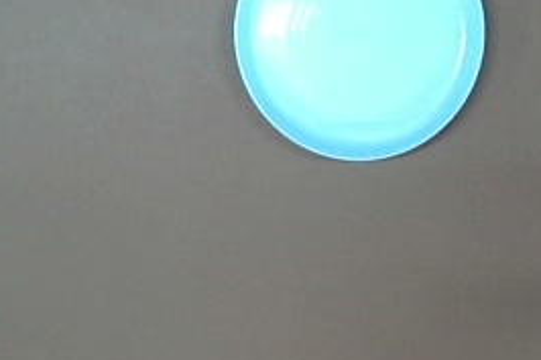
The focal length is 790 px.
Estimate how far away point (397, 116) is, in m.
0.606
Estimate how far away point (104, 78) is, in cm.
61.2
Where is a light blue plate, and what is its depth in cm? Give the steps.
Location: (358, 17)
Opposite edges: (234, 32), (483, 32)
Size in pixels = 483 - 234 = 249 px
Real size ≈ 18.5 cm
Distance = focal length × real size / size in pixels = 790 × 18.5 / 249 = 58.7 cm
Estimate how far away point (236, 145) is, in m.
0.620
